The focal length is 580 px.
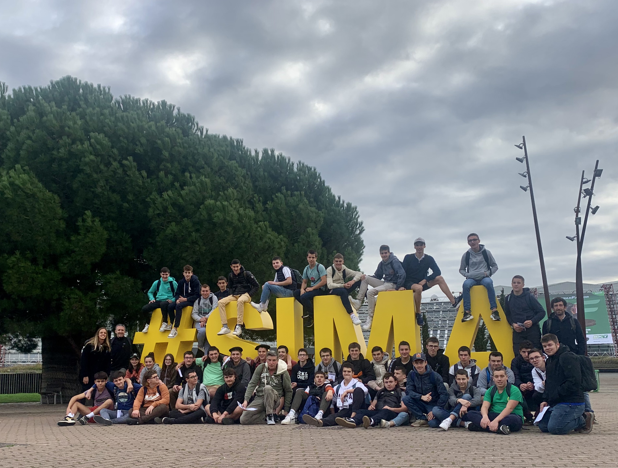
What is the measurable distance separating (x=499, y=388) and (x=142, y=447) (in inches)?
203

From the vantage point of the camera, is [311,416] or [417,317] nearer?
[311,416]

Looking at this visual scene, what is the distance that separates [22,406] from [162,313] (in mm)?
7486

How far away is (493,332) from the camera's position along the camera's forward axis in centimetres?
1144

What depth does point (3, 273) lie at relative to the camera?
15.8 metres

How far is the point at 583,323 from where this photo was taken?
24947mm

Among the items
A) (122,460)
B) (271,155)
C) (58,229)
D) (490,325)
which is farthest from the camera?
(271,155)

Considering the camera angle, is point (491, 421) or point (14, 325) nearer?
point (491, 421)

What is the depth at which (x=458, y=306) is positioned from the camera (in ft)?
40.6

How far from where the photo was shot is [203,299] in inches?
561

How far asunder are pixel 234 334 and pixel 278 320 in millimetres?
1137

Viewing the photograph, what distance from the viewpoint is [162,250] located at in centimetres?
1770

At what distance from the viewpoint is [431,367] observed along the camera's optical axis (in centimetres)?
1040

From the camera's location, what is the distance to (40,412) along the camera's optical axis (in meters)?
15.9

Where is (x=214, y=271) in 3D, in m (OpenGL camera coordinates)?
(-2.94, -1.17, -18.16)

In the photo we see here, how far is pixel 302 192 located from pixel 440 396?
13619 millimetres

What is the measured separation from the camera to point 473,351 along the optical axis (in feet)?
42.0

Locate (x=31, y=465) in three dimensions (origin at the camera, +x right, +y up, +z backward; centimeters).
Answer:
(-301, -250, -630)

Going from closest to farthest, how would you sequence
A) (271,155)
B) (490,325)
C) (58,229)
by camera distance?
(490,325)
(58,229)
(271,155)

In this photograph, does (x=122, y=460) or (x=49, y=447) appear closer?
(x=122, y=460)

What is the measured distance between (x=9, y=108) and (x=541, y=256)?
66.3ft

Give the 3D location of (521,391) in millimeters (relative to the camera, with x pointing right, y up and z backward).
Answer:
(3373, -2498, -9263)

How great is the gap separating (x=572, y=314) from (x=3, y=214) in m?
13.9
